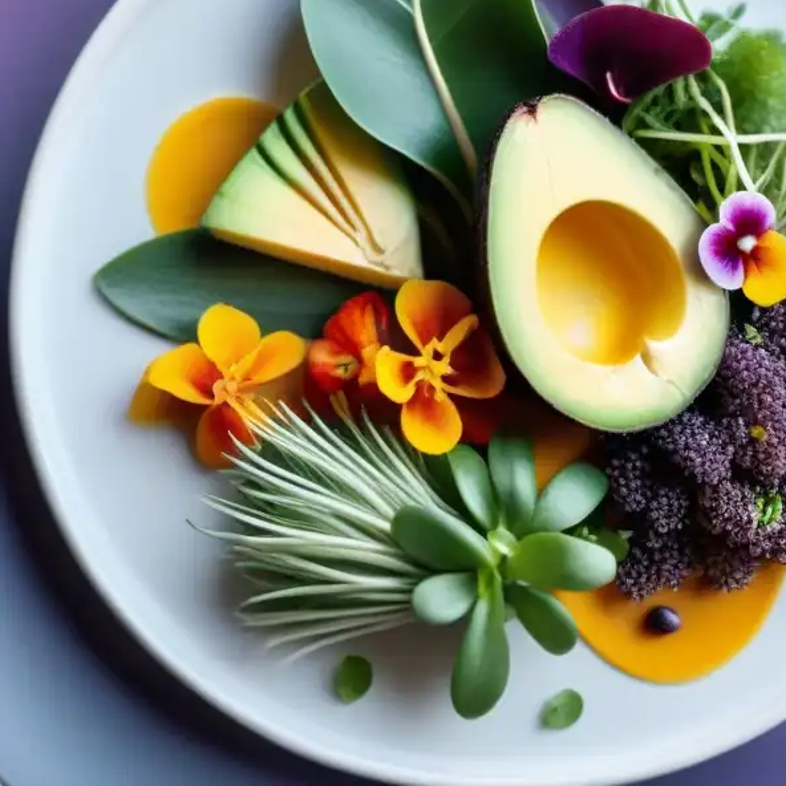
The width across the green herb sprig seen at (410,543) works out to 0.062 meters.
The width of the avocado half seen at (599,270) is 0.056 meters.
Measured along its longest side, the avocado half seen at (599,270) is about 0.085 meters.
Measured along its longest side, the green herb sprig seen at (410,543) is about 0.101 meters.
